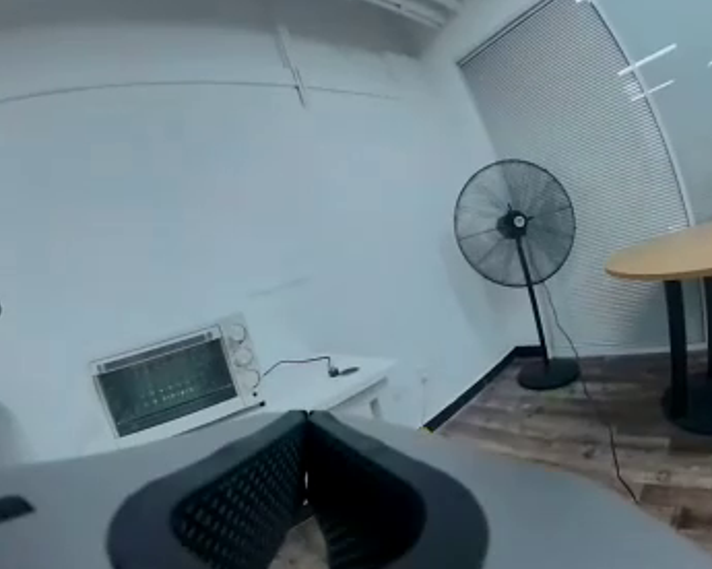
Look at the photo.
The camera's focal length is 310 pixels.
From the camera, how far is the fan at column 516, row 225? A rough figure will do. 175 cm
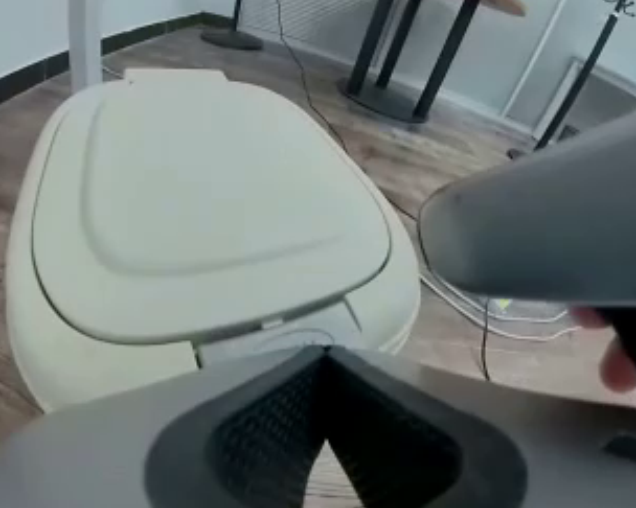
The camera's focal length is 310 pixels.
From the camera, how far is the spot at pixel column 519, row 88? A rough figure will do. 194 cm
